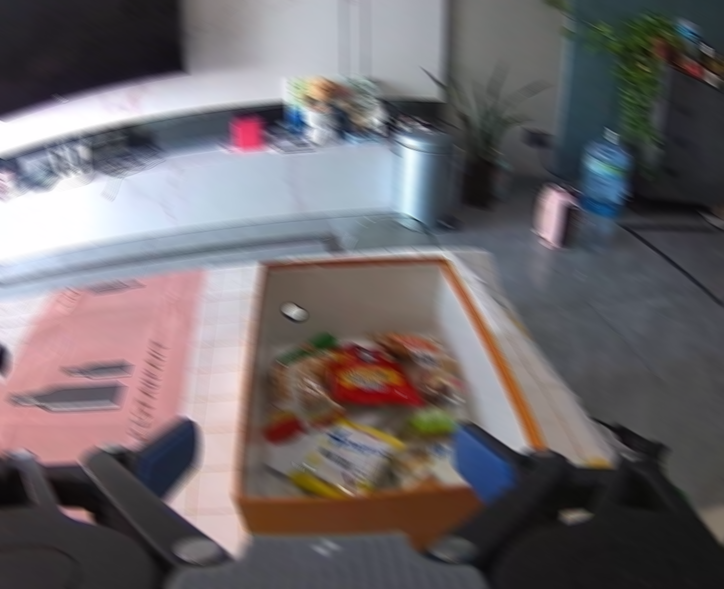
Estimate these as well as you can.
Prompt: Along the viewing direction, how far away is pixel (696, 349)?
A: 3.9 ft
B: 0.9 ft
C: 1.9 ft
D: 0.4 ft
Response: A: 3.9 ft

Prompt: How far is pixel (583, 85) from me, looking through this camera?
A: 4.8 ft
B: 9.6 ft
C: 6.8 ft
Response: C: 6.8 ft

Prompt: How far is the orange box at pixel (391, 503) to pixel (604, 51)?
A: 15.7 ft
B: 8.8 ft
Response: B: 8.8 ft

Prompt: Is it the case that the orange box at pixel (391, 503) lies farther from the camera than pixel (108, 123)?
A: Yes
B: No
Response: B: No

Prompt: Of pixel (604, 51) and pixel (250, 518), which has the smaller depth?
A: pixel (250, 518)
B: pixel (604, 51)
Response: A: pixel (250, 518)

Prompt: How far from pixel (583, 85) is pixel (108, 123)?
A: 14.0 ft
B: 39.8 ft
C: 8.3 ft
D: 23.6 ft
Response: C: 8.3 ft

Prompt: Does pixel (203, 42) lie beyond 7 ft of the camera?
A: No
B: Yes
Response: A: No

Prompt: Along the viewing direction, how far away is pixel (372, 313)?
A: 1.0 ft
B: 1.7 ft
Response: B: 1.7 ft

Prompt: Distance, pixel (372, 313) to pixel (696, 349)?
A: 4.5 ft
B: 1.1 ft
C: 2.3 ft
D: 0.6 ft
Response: A: 4.5 ft

